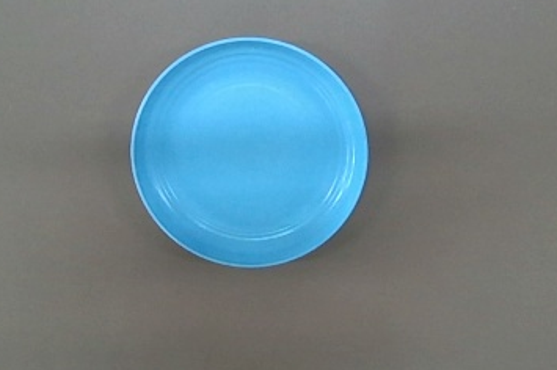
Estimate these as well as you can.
The blue plate lies at roughly 51.9 centimeters from the camera.
Edge to edge, the blue plate spans 19.4 centimeters.
